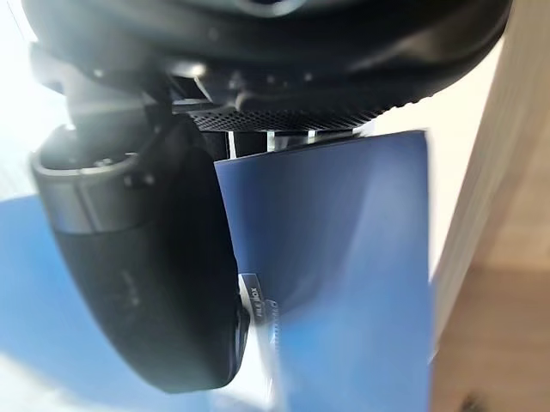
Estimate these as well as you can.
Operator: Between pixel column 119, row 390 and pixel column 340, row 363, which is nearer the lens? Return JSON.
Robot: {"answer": "pixel column 340, row 363"}
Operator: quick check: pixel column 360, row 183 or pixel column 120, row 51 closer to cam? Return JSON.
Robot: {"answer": "pixel column 120, row 51"}
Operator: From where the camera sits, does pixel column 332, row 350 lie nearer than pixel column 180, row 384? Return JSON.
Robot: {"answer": false}
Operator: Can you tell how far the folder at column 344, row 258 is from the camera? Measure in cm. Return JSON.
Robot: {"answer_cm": 9.0}
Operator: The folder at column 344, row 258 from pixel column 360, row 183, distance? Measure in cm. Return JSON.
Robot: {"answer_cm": 2.7}
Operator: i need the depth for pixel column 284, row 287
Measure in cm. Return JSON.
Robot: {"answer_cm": 9.4}
